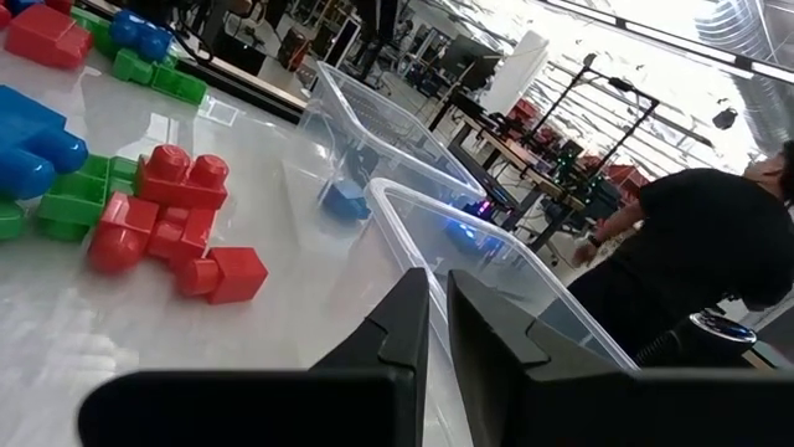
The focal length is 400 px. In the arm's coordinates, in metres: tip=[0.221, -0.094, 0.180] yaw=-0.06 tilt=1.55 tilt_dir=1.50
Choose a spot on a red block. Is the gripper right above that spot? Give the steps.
Red block: pixel (178, 184)
Where the gripper would land: below the image
Gap right in the image: about -0.136 m
Gap up in the image: about 0.210 m
Image right, in the arm's axes = (cos(yaw), sin(yaw)) = (cos(-0.06), sin(-0.06)) = (0.998, -0.060)
Image up, in the arm's axes = (-sin(yaw), cos(yaw)) = (0.060, 0.998)
Move = gap right * image right + gap up * image up = -0.136 * (0.998, -0.060) + 0.210 * (0.060, 0.998) = (-0.123, 0.218) m
Goal = tip + move = (0.221, -0.094) + (-0.123, 0.218) = (0.098, 0.124) m
Distance to move = sqrt((-0.123)^2 + 0.218^2) = 0.250 m
Lined up (within 0.02 m)? 0.250 >= 0.02, so no
